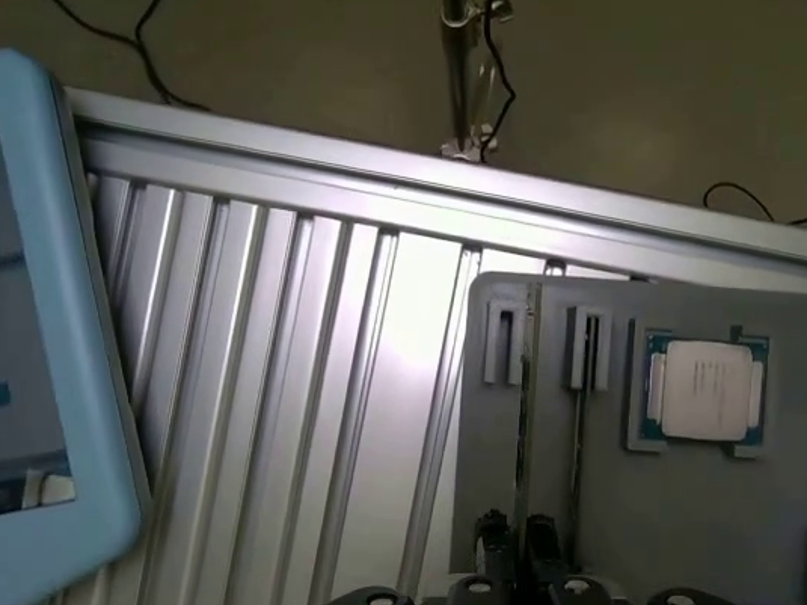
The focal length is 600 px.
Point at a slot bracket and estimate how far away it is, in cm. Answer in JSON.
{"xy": [504, 347], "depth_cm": 26.3}
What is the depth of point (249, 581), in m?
0.272
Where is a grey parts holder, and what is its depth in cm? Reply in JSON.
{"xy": [708, 521], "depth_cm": 26.4}
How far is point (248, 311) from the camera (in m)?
0.273
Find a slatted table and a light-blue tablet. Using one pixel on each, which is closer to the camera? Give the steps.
Slatted table: at (287, 385), depth ~ 27.2 cm
Light-blue tablet: at (44, 326), depth ~ 23.0 cm
Depths: 23.0 < 27.2
Answer: light-blue tablet
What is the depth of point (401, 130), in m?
1.120
